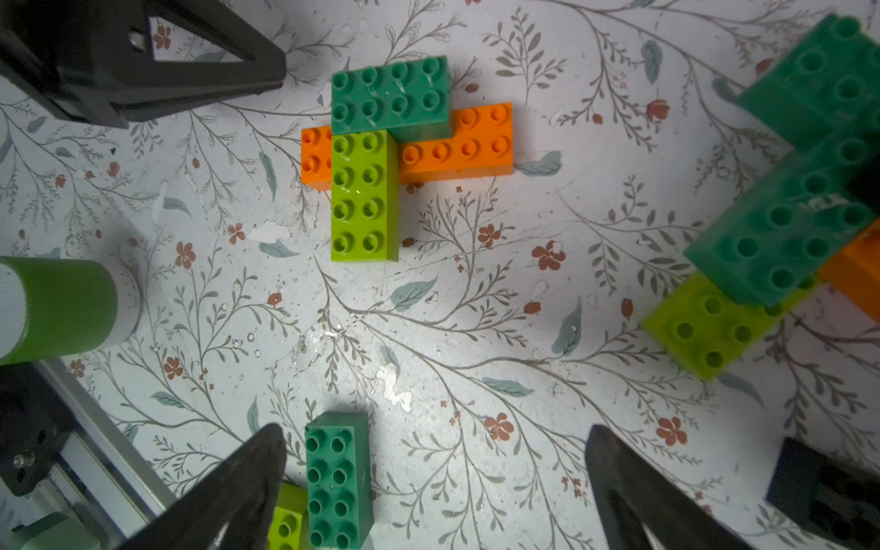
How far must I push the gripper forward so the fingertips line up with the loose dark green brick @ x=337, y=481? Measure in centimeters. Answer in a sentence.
For the fingertips to be even with the loose dark green brick @ x=337, y=481, the arm must advance 4.3 cm.
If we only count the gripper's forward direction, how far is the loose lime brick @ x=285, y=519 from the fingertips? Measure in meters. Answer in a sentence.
The fingertips would draw even with the loose lime brick @ x=285, y=519 after a forward move of 0.038 m.
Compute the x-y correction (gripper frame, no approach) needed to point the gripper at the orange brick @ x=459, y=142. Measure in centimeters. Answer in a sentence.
To line the gripper up with the orange brick @ x=459, y=142 in its own frame, it should move 1.1 cm right and 7.0 cm up.
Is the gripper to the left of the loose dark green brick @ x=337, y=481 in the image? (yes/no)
No
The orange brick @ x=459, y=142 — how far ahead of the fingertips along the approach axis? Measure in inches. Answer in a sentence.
For the fingertips to be even with the orange brick @ x=459, y=142, the arm must advance 4.7 in.
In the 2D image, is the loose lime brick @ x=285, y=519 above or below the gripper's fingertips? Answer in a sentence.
The loose lime brick @ x=285, y=519 appears below the gripper's fingertips in the 2D image.
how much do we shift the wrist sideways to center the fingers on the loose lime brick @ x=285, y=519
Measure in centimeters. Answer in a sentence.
The horizontal offset in the image from the tool tip to the loose lime brick @ x=285, y=519 is 9.0 cm left.
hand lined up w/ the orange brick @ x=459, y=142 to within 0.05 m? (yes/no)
No
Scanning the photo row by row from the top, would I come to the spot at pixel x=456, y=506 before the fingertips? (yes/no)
No.
